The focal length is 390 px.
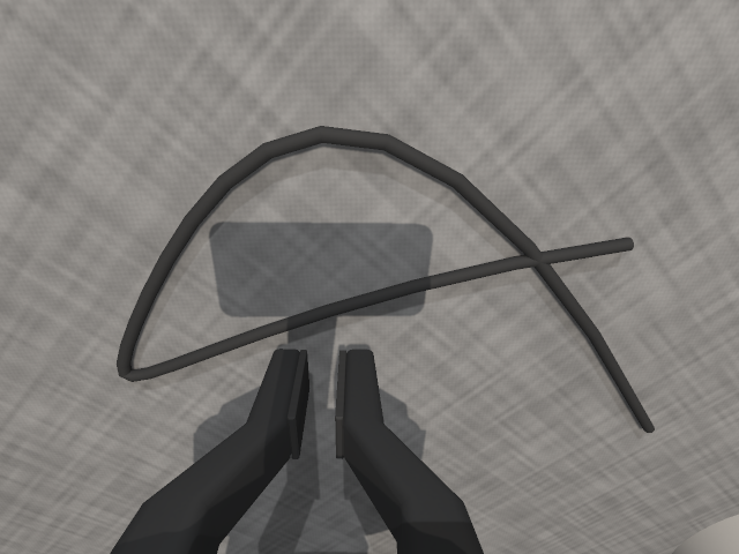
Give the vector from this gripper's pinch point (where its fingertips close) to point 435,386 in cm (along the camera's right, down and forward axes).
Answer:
(3.9, 1.0, 1.8)

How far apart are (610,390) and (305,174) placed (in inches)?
5.40

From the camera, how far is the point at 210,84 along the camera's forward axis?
92 millimetres

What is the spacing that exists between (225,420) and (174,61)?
0.118 meters

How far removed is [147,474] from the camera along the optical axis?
0.160 m

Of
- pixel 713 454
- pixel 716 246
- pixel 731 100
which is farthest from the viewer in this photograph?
pixel 713 454

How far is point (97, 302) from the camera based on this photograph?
11.9 cm

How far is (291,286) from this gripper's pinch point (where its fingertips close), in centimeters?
2.9

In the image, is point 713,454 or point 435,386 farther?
point 713,454

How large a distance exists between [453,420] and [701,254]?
9.9 cm

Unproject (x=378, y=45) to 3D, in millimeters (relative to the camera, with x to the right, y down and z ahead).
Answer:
(2, -53, 89)

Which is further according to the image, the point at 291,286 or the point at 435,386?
the point at 435,386

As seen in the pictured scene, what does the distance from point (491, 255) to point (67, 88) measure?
0.379 feet

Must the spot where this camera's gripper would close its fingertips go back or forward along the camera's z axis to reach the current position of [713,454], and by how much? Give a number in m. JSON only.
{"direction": "forward", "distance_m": 0.047}

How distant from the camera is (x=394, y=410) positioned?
0.149m

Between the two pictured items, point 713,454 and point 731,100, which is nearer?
point 731,100

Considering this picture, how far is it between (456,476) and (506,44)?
162mm

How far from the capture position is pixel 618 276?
0.124 metres

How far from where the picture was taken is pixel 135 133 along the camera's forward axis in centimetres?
9.6

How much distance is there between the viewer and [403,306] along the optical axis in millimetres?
125

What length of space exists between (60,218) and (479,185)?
0.372 feet

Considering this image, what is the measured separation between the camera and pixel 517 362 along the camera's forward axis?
140mm

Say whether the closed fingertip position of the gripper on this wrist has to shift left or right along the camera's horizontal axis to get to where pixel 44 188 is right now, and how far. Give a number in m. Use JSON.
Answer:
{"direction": "left", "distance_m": 0.069}

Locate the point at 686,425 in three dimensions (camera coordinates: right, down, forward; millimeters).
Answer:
(131, 61, 162)

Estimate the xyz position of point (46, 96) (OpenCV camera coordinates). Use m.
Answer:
(-0.075, -0.042, 0.091)

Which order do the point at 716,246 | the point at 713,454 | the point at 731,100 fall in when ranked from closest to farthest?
the point at 731,100 → the point at 716,246 → the point at 713,454

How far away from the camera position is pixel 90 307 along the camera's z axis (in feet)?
0.392
